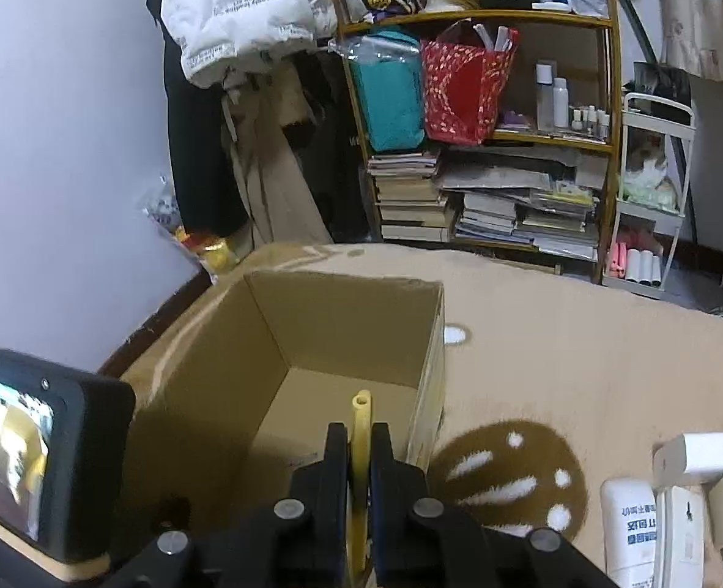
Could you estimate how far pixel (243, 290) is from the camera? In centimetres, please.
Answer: About 26.3 centimetres.
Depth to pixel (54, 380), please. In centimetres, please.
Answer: About 8.4 centimetres.
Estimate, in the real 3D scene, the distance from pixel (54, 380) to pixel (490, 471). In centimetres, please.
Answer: About 25.4 centimetres.
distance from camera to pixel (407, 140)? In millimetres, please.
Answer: About 926 millimetres.
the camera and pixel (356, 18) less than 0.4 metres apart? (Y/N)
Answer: N.
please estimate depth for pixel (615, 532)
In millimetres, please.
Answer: About 164 millimetres.
